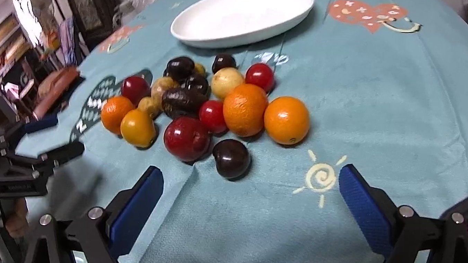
To get to the spot where the orange at [246, 103] is, the red apple at [186, 136] should go, by the camera's axes, 5 centimetres to the right, 3 centimetres up and 0 centimetres forward.
the orange at [246, 103] is the destination; in depth from the camera, the white oval plate at [246, 15] goes closer
Vertical direction in the photo, the orange at [246, 103] to the white oval plate at [246, 15]: up.
